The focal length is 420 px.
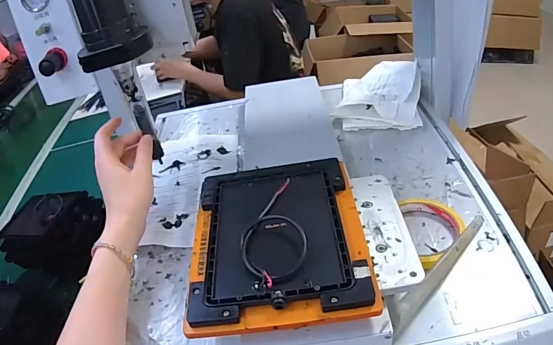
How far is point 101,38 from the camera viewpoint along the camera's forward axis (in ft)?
1.288

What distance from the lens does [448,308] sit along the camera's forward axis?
1.099 feet

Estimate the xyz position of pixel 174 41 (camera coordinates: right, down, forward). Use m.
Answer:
(-0.116, -0.153, 0.462)

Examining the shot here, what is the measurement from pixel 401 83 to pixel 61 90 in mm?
516

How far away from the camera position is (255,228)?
371 mm

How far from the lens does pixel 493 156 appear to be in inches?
42.71

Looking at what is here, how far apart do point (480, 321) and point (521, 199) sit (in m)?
0.738

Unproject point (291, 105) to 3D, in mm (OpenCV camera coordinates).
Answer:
(22, -98, 613)

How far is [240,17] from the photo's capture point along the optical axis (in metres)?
1.157

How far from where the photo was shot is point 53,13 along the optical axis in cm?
49.9

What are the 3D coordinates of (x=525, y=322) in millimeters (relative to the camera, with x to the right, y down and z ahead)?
(220, 125, 306)

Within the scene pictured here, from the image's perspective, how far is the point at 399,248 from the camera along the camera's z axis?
349 mm

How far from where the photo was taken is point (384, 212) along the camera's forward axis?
0.389 m

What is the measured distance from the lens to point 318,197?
0.394m
